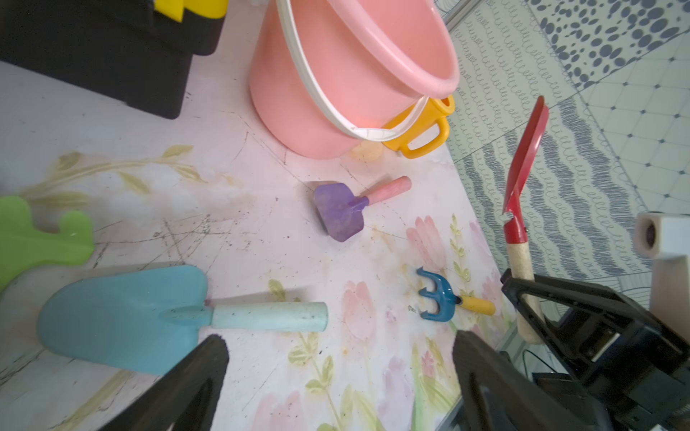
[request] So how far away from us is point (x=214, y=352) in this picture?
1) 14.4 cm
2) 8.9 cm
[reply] 2)
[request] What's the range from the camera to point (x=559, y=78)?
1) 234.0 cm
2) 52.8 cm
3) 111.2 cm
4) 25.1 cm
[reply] 2)
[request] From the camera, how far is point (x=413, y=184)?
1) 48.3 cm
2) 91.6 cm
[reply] 1)
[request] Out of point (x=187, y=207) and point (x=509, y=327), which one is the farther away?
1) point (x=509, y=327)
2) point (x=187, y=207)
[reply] 1)
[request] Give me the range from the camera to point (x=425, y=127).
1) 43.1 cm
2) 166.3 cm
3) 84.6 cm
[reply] 1)
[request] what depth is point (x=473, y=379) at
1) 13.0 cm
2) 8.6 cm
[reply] 2)
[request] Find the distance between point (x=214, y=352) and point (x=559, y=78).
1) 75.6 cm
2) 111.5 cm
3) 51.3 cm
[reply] 1)
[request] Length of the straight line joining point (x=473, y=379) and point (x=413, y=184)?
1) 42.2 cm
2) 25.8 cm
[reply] 1)
